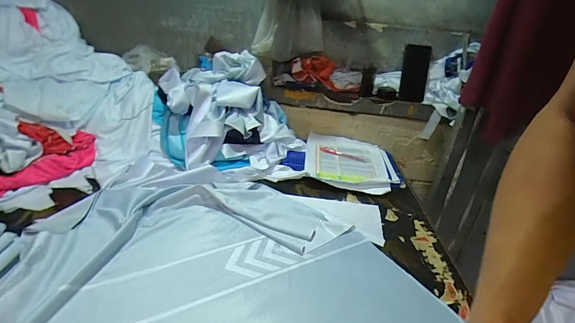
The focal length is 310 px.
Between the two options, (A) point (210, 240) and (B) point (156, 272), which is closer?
(B) point (156, 272)

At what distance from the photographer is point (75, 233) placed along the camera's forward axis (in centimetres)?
52.8

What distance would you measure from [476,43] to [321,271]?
787 mm

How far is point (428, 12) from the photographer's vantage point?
34.93 inches

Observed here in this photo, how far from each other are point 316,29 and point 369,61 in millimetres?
217

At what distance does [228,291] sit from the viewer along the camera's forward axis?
1.503ft

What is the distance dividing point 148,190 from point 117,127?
245 millimetres

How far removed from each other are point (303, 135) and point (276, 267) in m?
0.55

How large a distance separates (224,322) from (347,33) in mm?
814

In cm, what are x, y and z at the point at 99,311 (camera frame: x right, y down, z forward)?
(-24.5, 19.6, 40.0)

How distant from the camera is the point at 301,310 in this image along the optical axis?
0.44 meters

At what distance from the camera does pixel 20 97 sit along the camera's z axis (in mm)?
718

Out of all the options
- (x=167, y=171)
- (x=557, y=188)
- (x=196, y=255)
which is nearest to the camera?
(x=557, y=188)

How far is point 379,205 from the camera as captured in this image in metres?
0.70

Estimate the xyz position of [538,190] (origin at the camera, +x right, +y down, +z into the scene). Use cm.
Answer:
(23.3, 2.7, 28.4)

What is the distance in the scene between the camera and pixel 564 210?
0.27m

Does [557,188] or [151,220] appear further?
[151,220]

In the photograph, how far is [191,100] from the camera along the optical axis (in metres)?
0.76

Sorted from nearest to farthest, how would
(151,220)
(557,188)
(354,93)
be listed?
(557,188) < (151,220) < (354,93)

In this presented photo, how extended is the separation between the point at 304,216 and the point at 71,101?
630mm

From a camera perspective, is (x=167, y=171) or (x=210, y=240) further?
(x=167, y=171)

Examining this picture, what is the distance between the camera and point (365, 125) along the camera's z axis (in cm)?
96.6

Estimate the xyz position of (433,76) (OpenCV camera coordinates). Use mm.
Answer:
(442, -259, 928)
